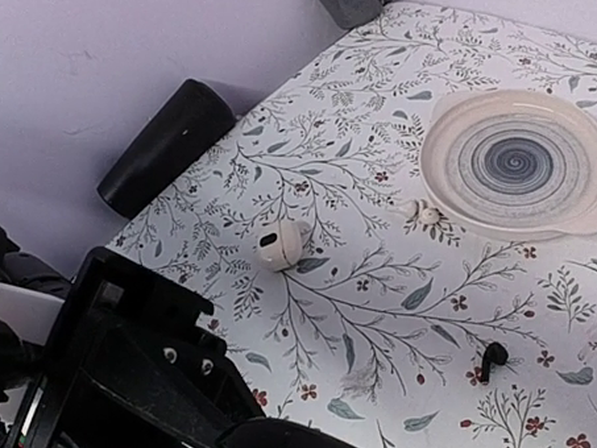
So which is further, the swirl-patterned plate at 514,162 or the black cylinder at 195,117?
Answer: the black cylinder
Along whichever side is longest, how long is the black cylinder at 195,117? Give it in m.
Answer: ~0.213 m
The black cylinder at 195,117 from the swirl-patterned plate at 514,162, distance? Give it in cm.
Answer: ~40.1 cm
